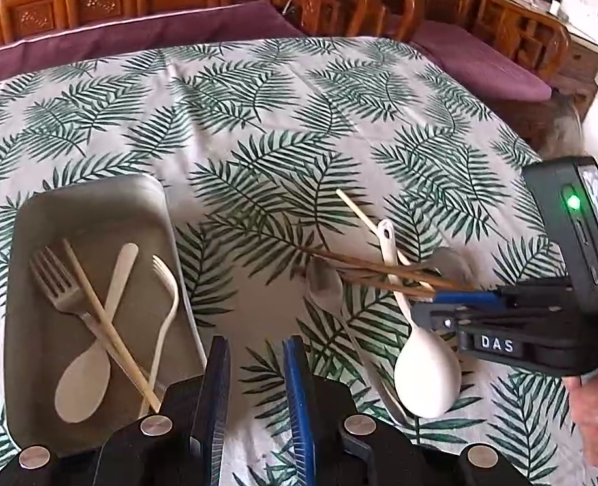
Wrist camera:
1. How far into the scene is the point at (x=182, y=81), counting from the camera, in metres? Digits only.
0.517
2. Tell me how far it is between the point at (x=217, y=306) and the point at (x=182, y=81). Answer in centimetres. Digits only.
36.7
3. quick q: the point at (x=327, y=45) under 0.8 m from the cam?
yes
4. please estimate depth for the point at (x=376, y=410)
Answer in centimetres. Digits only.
25.9
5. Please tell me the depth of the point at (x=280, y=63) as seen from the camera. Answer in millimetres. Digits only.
595
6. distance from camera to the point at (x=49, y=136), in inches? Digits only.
16.1
